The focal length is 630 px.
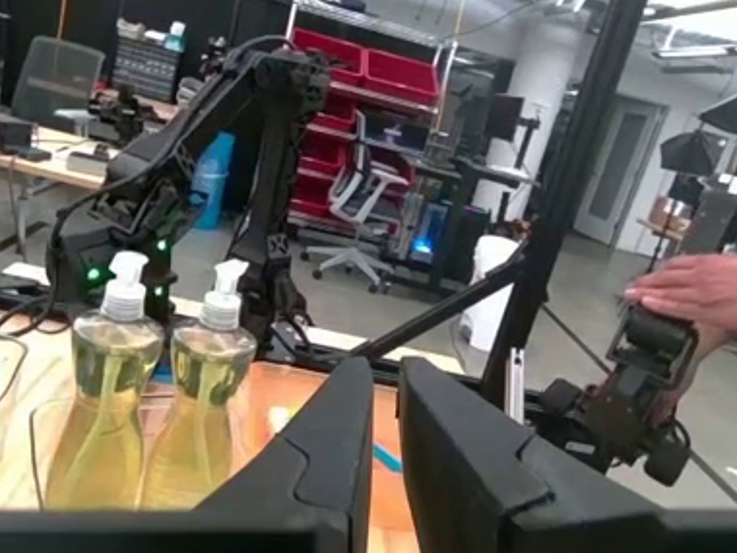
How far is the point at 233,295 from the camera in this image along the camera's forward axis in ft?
1.467

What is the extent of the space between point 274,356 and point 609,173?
5.297 meters

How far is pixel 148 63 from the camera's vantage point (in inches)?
177.87

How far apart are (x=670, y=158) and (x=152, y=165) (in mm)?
5471

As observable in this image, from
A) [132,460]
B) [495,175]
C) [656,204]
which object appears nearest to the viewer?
[132,460]

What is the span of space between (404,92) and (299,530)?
15.614ft

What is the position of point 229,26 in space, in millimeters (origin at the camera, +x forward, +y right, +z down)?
(4601, -1033, -1855)

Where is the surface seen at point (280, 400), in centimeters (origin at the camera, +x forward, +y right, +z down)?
(79.7, -11.4, 15.8)

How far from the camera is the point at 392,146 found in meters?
4.464

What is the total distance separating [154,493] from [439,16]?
16.729ft

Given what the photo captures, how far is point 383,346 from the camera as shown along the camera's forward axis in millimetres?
918

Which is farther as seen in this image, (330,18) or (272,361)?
(330,18)

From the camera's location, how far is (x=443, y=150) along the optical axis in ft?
14.940

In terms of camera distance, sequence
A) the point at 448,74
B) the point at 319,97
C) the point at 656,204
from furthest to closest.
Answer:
the point at 656,204, the point at 448,74, the point at 319,97

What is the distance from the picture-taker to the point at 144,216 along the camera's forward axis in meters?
0.630

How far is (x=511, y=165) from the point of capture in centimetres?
433.2

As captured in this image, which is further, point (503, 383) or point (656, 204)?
point (656, 204)

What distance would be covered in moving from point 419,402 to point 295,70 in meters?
0.699

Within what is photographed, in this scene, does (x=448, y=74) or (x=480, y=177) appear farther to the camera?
(x=448, y=74)

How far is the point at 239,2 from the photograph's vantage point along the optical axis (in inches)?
179.82

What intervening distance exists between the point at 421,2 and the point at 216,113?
4736 mm

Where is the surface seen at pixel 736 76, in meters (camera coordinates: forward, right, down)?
(5.440, 3.079, -1.680)

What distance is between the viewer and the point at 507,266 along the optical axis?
2.939 feet
